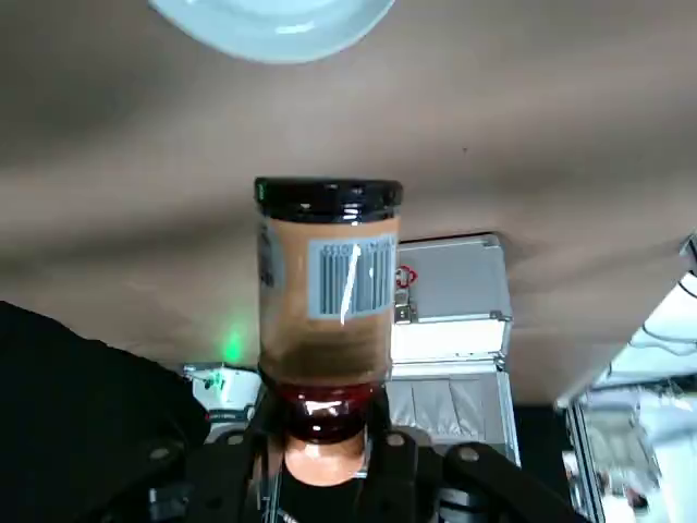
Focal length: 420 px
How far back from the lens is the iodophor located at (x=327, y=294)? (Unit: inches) about 4.3in
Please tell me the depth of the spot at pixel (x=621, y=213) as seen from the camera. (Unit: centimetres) about 49.0cm
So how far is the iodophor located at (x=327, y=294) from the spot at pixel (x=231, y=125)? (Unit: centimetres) about 32.8cm
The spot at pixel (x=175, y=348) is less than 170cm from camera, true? yes
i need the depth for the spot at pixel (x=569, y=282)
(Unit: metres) about 0.657m
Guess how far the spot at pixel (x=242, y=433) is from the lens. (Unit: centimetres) about 11.2cm
